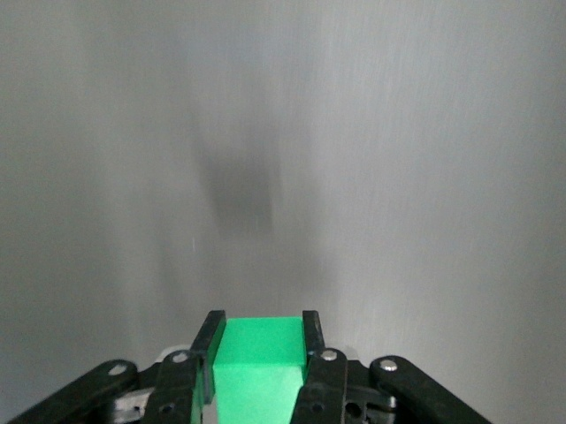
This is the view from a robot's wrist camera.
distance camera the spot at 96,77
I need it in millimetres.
~215 mm.
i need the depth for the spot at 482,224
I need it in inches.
~8.8 in.
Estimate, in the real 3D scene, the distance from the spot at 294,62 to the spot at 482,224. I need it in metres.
~0.159 m.
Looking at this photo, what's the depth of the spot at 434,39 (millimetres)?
~199 mm.
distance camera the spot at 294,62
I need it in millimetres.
~209 mm.
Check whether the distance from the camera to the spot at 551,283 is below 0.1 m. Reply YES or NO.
NO.
